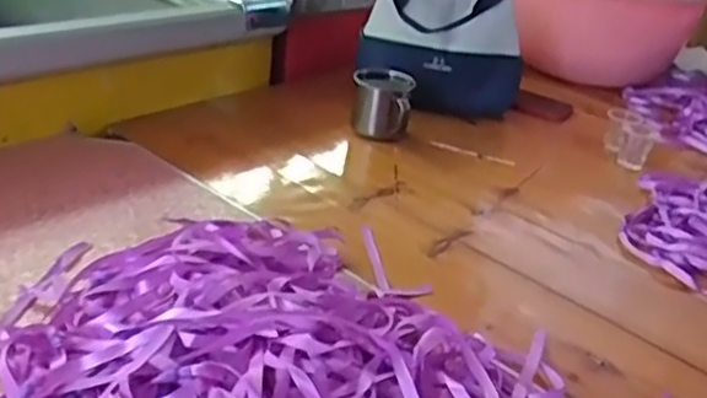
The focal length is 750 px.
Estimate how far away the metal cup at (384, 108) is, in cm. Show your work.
Edges: (384, 68), (384, 140)
Actual span ≈ 10.0 cm
Span in pixels = 140 - 68 = 72 px
Depth = focal length · actual span / span in pixels = 750 · 10.0 / 72 = 104.2 cm
